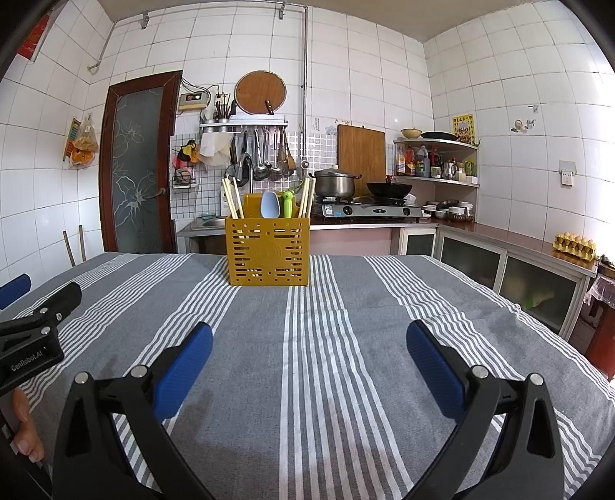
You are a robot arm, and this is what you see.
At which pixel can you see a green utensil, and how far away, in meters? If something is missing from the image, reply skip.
[288, 204], 0.46 m
